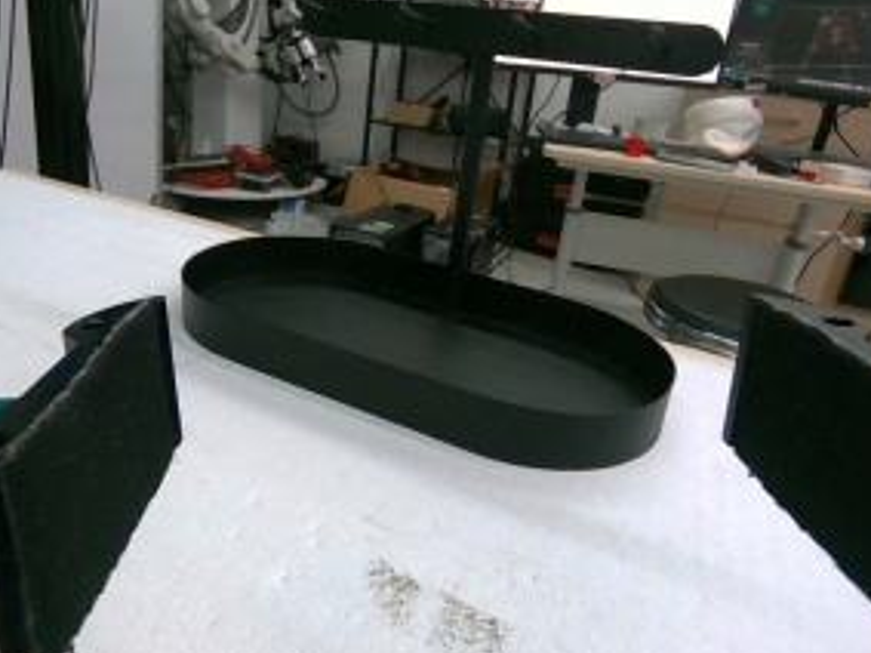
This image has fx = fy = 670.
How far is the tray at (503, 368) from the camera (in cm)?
38.7
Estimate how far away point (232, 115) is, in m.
3.15
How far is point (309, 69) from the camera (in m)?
3.08
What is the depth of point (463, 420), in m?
0.31
